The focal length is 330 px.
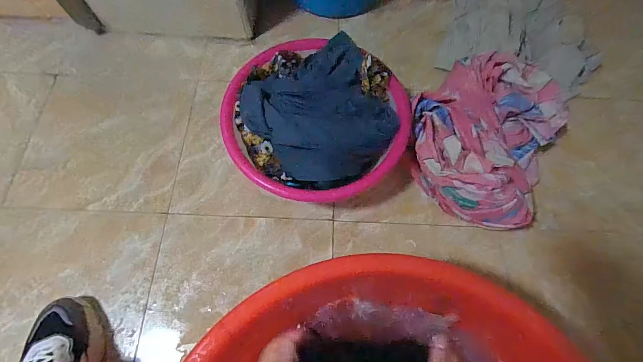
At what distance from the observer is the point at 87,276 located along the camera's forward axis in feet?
1.797

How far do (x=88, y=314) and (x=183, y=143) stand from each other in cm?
32.2

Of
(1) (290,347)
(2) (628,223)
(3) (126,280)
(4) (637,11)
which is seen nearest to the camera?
(1) (290,347)

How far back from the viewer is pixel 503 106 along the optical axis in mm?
606

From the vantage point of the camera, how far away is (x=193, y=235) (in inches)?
22.67

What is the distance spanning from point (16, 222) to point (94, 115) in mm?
234

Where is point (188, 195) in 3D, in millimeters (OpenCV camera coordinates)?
(-244, 26, 607)

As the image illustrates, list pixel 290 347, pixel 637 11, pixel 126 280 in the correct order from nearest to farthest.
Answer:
1. pixel 290 347
2. pixel 126 280
3. pixel 637 11

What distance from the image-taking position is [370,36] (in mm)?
772

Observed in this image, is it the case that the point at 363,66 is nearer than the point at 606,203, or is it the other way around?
the point at 363,66

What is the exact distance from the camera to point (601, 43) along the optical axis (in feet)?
2.351

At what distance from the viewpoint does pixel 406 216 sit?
596 millimetres

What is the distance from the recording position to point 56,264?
554mm

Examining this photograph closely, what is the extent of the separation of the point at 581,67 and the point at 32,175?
1123 mm

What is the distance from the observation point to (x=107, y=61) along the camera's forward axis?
0.714m

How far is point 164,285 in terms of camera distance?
0.544 metres

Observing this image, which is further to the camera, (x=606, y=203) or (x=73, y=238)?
(x=606, y=203)

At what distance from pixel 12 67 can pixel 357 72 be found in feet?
2.392

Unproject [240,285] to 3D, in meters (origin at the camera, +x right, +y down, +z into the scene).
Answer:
(-0.134, 0.173, 0.548)

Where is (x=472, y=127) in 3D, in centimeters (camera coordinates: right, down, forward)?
(25.7, -9.1, 56.6)

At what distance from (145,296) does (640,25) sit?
3.511 feet

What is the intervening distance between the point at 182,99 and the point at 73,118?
21.4cm

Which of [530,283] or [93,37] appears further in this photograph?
[93,37]
